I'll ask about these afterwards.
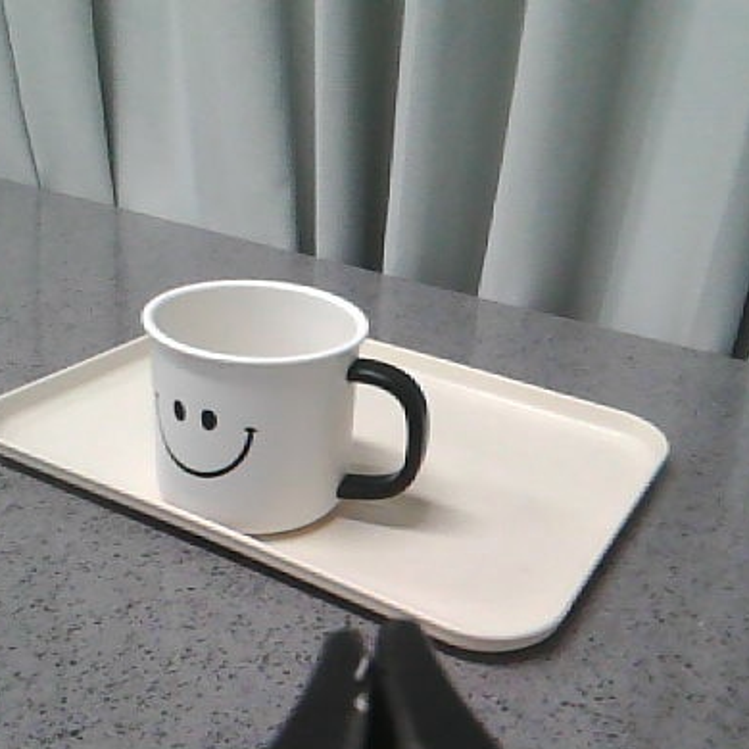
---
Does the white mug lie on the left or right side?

left

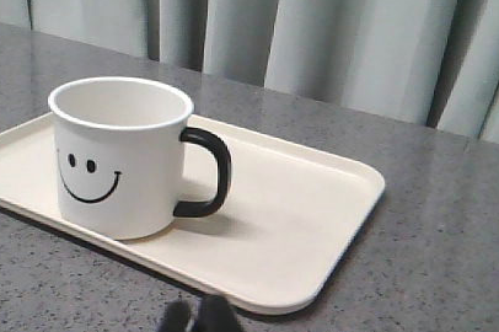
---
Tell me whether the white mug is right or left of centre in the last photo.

left

